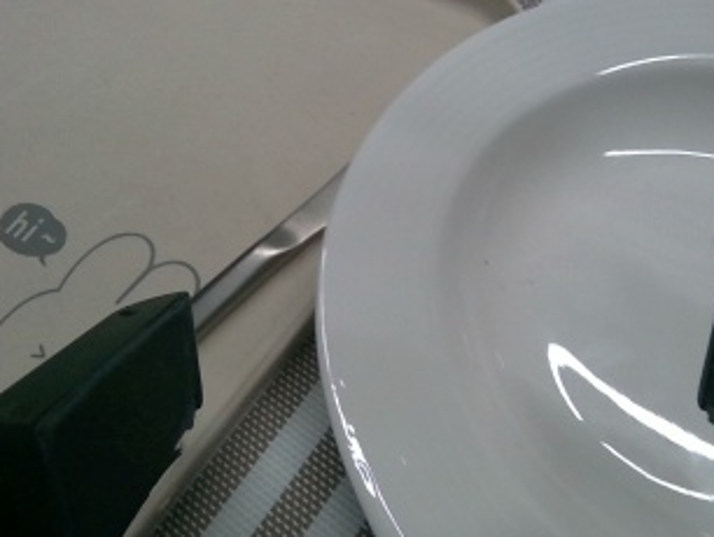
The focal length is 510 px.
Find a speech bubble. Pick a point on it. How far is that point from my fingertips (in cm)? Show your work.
Where the fingertips would meet: pixel (440, 316), depth ≈ 11.2 cm
Speech bubble: pixel (31, 229), depth ≈ 18.1 cm
Ahead = object depth - fingertip depth = 18.1 - 11.2 = 6.9 cm
Right of the fingertips ≈ -14.1 cm
Down from the fingertips ≈ -2.6 cm
Straight-line distance = √(ahead² + right² + down²) = √(6.9² + (-14.1)² + (-2.6)²) = 15.9 cm
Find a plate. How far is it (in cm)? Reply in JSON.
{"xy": [628, 162], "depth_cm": 16.3}
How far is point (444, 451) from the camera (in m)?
0.109
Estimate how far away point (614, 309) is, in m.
0.144
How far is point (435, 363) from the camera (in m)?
0.119
